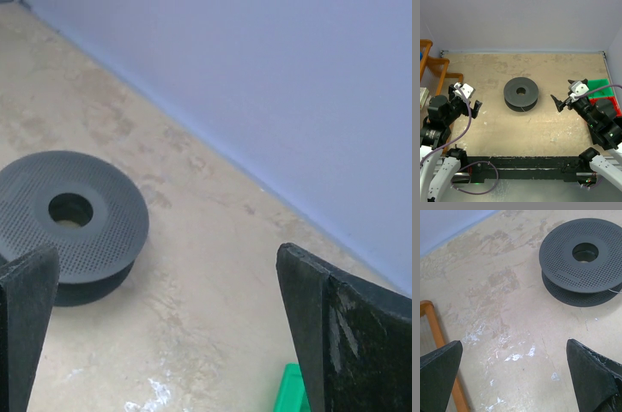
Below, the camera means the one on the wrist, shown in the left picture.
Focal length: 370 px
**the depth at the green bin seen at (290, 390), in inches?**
roughly 17.6 inches

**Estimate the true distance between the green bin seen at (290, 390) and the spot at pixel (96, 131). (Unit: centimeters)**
roughly 49.9 centimeters

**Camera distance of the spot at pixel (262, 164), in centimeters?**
roughly 74.6 centimeters

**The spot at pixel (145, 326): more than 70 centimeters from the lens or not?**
no

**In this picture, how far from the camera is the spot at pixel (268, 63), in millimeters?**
roughly 646 millimeters

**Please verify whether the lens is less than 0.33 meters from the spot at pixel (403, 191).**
no

